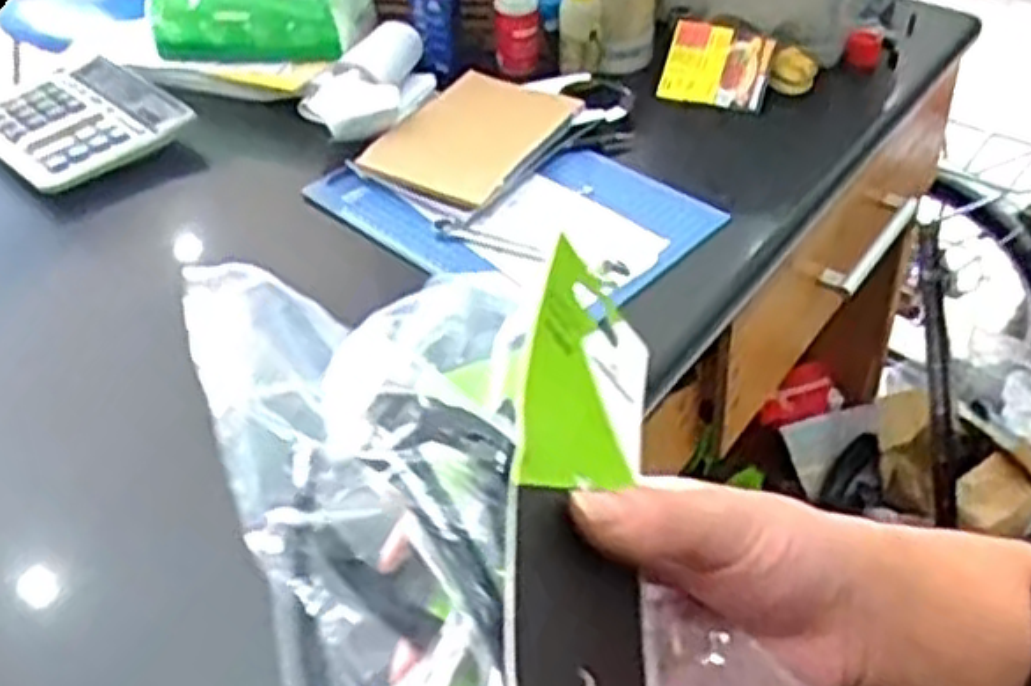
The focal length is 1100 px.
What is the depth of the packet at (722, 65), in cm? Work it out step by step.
Edges: (665, 57), (768, 79)
Physical size ≈ 10.7 cm
Apparent size = √((768 − 665)² + (79 − 57)²) = 105 px
Depth = focal length × physical size ÷ apparent size = 1100 × 10.7 ÷ 105 = 112.1 cm
